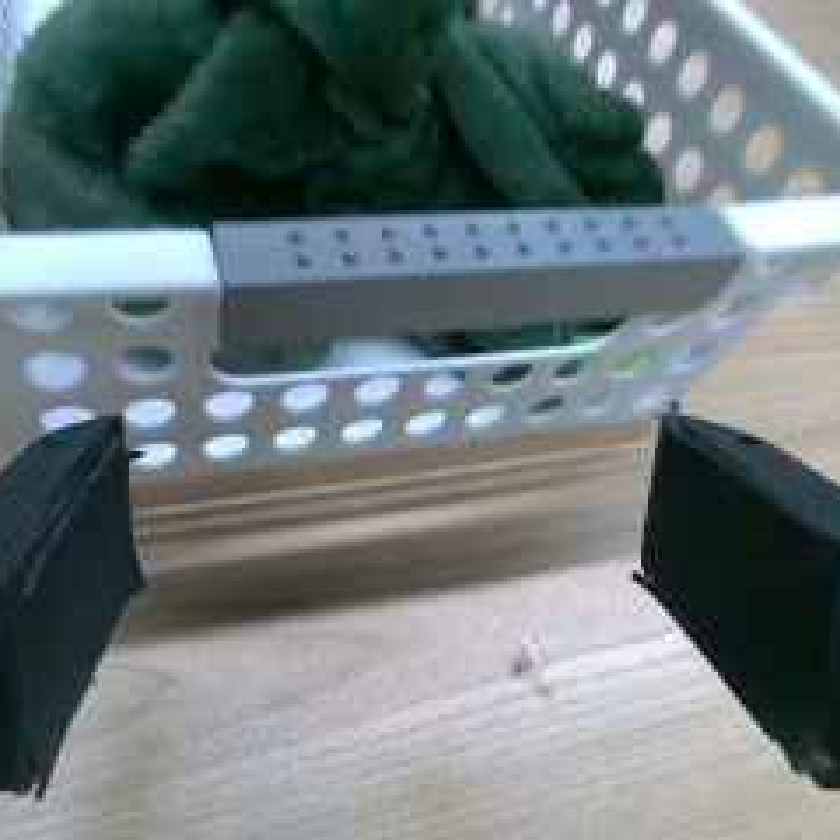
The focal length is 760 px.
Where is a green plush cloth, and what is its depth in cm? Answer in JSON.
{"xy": [204, 113], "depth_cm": 15.0}
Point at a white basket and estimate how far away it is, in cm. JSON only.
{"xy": [92, 351], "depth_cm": 10.4}
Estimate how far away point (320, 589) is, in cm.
15.5
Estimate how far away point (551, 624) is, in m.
0.157
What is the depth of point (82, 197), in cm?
15.9
